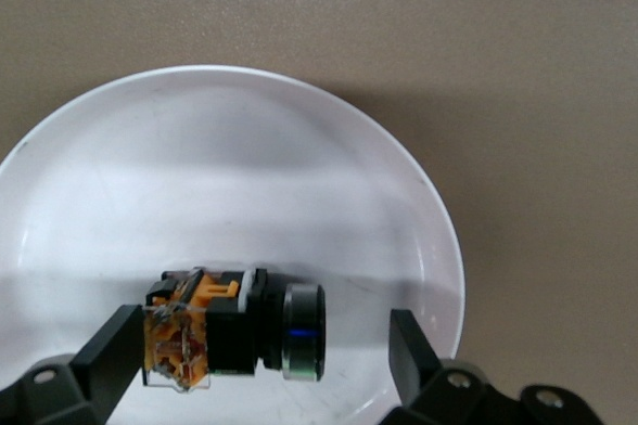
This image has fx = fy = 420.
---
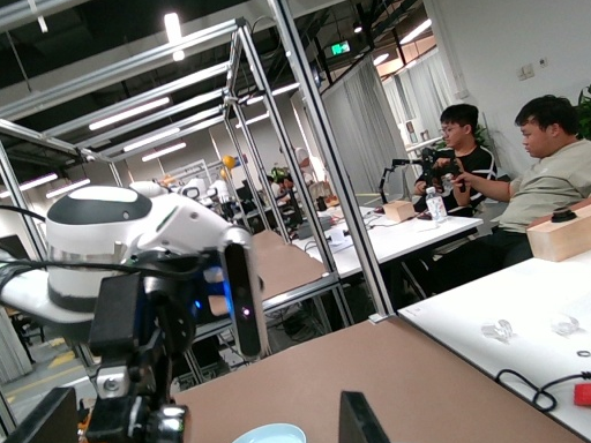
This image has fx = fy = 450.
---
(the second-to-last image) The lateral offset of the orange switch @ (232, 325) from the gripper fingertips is 1.2 cm to the left.
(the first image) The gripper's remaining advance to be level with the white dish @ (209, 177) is 0.6 cm.
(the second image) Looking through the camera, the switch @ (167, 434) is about 32.4 cm away.
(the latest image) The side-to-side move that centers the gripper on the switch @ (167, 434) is 4.1 cm to the left.
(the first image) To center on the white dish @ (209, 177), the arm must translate left.
